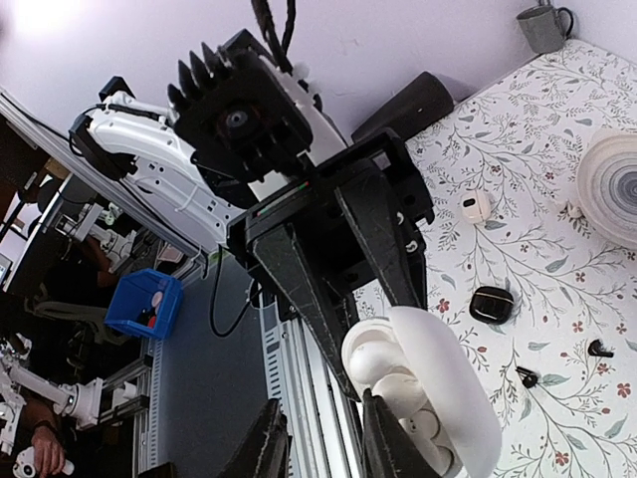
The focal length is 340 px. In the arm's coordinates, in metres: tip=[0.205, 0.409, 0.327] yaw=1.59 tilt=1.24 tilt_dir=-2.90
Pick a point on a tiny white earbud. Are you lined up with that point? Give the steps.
Tiny white earbud: pixel (401, 390)
Going straight down, the gripper lands at: (485, 445)
Gap right in the image ≈ 0.021 m, after correcting for the viewing angle (in raw pixels, the point is left of the landing spot)
Gap up in the image ≈ 0.005 m
Image right, in the arm's axes = (cos(yaw), sin(yaw)) = (cos(1.59), sin(1.59)) = (-0.019, 1.000)
Image up, in the arm's axes = (-sin(yaw), cos(yaw)) = (-1.000, -0.019)
Move = gap right × image right + gap up × image up = 0.021 × (-0.019, 1.000) + 0.005 × (-1.000, -0.019) = (-0.005, 0.021) m
Goal = tip + move = (0.205, 0.409) + (-0.005, 0.021) = (0.200, 0.430) m
Distance to move = √((-0.005)² + 0.021²) = 0.022 m
Lined up (within 0.02 m)? 0.022 ≥ 0.02, so no
